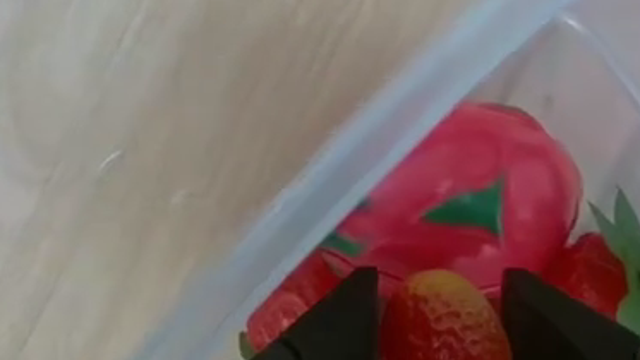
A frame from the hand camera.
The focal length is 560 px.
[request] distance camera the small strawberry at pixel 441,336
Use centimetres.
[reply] That's 9.8 centimetres.
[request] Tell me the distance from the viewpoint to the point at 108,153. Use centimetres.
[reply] Roughly 14.9 centimetres.
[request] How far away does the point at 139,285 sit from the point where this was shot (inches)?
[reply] Roughly 6.2 inches from the viewpoint.
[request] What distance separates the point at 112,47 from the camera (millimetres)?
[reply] 144 millimetres from the camera.
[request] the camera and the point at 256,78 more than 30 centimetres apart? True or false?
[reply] false
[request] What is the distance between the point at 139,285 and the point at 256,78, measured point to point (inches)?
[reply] About 2.5 inches, straight-line.
